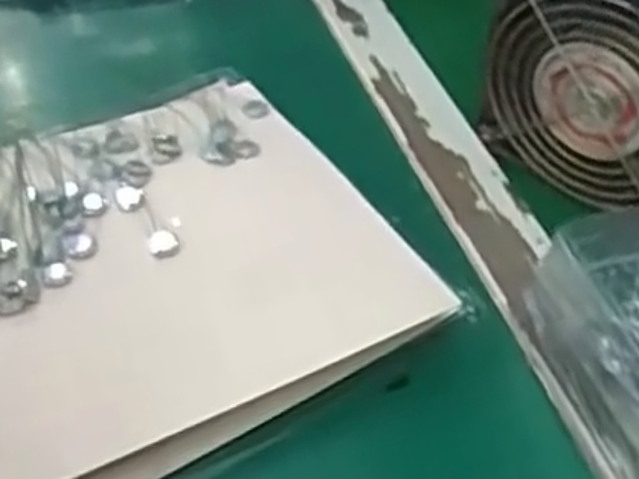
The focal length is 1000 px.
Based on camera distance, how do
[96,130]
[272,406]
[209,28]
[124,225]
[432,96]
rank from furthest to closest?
[209,28] > [432,96] > [96,130] > [124,225] > [272,406]

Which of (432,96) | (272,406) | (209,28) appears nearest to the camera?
(272,406)

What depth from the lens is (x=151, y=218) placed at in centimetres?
44.1

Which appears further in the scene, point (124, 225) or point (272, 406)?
point (124, 225)

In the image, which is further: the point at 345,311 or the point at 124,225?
the point at 124,225

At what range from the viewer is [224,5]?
0.62m

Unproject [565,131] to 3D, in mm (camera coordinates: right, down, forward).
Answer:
(118, -52, 486)

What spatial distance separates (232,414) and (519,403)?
11.5cm

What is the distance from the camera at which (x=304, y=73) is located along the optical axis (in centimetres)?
67.2

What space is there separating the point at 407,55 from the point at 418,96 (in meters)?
0.04

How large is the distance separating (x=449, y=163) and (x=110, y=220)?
0.17 metres

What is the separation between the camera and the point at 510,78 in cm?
49.8

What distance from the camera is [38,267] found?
1.375 feet

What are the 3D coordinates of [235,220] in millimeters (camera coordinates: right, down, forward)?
(-37, -9, 435)

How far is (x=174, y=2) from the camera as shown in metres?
0.61

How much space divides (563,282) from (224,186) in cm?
15.4

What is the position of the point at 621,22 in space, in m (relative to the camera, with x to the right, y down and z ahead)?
(0.132, -0.096, 0.440)

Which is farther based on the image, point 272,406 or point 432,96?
point 432,96

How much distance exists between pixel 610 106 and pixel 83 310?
0.25 metres

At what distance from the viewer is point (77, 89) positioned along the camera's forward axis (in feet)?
2.15

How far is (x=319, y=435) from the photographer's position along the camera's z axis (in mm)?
388

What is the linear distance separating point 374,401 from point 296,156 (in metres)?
0.13

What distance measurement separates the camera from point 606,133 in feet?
1.55
